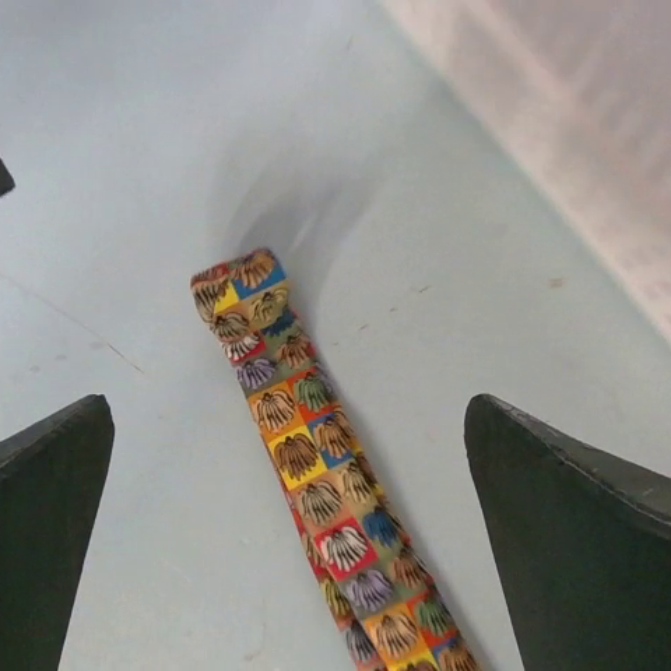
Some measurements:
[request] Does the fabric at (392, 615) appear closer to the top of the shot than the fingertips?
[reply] no
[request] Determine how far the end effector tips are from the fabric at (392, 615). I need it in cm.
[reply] 15.4
